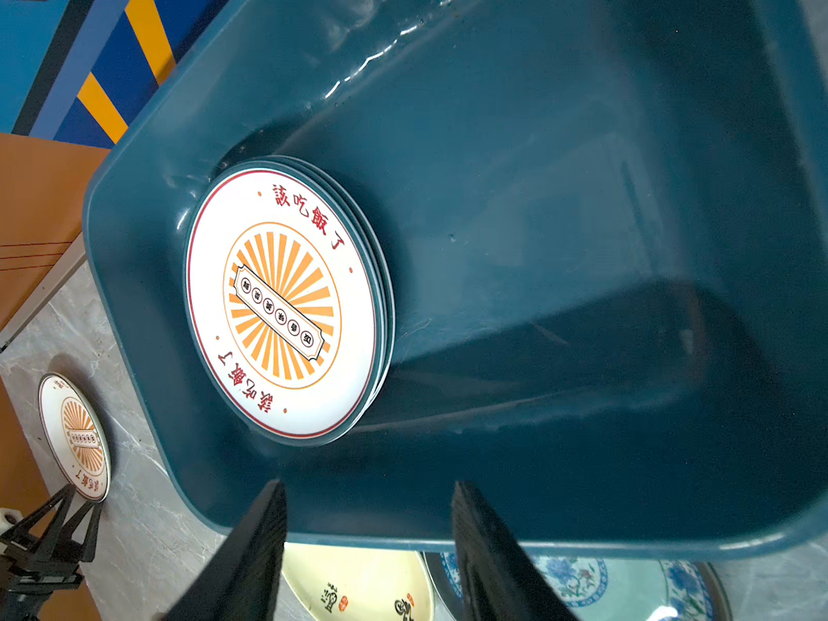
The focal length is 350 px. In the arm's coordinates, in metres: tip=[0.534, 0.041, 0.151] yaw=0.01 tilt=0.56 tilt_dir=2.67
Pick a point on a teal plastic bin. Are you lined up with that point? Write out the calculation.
Teal plastic bin: pixel (582, 215)
Going straight down, the gripper lands at: (471, 348)
Offset right in the picture ≈ 0.048 m
Offset up in the picture ≈ 0.072 m
Picture right, in the arm's axes = (cos(yaw), sin(yaw)) = (cos(0.01), sin(0.01)) = (1.000, 0.010)
Picture up, in the arm's axes = (-sin(yaw), cos(yaw)) = (-0.010, 1.000)
Move = offset right × picture right + offset up × picture up = 0.048 × (1.000, 0.010) + 0.072 × (-0.010, 1.000) = (0.047, 0.072) m
Target = tip + move = (0.534, 0.041) + (0.047, 0.072) = (0.581, 0.113) m
Distance to move = √(0.047² + 0.072²) = 0.086 m
Lined up (within 0.02 m)? 0.086 ≥ 0.02, so no
